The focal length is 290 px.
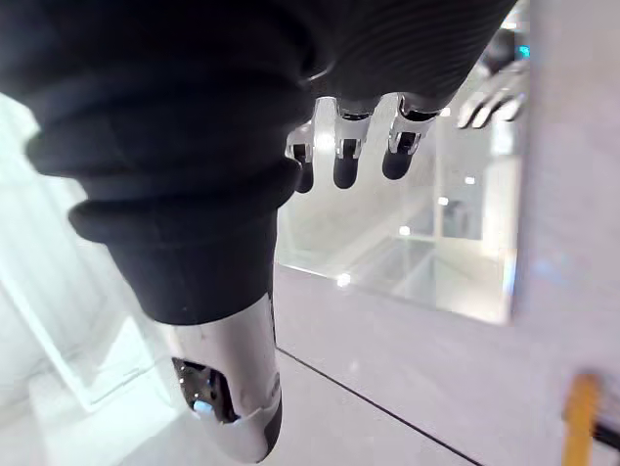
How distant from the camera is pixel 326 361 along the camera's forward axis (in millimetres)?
491

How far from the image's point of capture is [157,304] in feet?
0.197

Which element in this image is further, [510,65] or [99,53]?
[510,65]

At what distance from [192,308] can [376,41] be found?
0.231 feet

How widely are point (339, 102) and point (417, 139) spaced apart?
47mm

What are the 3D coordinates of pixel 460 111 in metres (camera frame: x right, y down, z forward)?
(0.120, -0.097, 0.243)

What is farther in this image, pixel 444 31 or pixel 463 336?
pixel 463 336

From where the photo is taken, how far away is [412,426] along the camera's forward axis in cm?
39.8

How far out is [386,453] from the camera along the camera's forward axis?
0.444 m

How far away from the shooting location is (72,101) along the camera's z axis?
0.042m

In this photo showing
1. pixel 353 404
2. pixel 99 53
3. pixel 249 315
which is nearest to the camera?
pixel 99 53

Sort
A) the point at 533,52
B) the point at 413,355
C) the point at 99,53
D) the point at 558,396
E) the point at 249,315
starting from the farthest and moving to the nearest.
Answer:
the point at 413,355 → the point at 558,396 → the point at 533,52 → the point at 249,315 → the point at 99,53

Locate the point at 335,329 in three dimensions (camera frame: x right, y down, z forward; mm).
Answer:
(39, 147, 447)

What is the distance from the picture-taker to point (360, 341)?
1.366 ft

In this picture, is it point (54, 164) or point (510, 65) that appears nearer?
point (54, 164)

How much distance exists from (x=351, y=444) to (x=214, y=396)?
552 millimetres

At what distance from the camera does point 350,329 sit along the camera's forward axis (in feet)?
1.395

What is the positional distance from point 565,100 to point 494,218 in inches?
3.61

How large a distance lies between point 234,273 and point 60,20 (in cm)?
4.4

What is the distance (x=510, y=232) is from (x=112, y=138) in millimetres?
276

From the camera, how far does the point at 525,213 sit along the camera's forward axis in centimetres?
23.2

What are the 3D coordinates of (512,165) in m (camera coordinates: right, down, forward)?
(0.153, -0.051, 0.229)

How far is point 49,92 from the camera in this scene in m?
0.041
